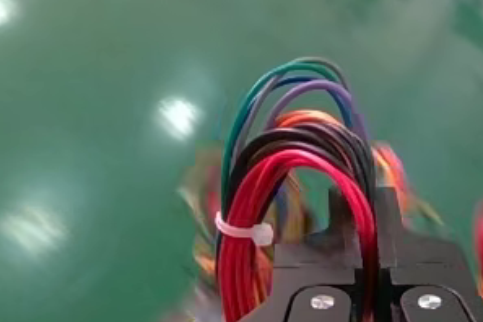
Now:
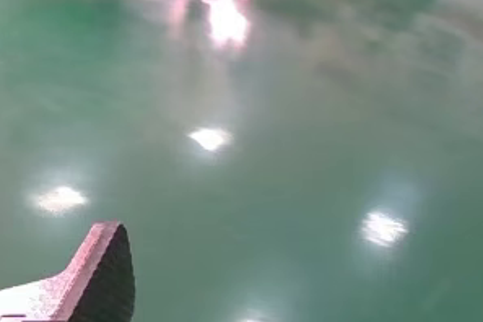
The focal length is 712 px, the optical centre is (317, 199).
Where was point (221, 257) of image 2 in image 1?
out of view
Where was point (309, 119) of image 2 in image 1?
out of view
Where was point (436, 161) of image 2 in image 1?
[228, 46]
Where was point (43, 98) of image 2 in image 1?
out of view
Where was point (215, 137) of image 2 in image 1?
out of view
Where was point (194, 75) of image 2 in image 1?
out of view
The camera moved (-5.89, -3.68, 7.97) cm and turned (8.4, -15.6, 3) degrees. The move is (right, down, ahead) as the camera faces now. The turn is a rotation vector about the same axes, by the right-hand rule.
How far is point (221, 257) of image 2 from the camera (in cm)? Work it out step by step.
In image 1: out of view, so can't triangulate
Estimated depth ≈ 191.0 cm
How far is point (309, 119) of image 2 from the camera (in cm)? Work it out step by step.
In image 1: out of view, so can't triangulate
Estimated depth ≈ 265.9 cm
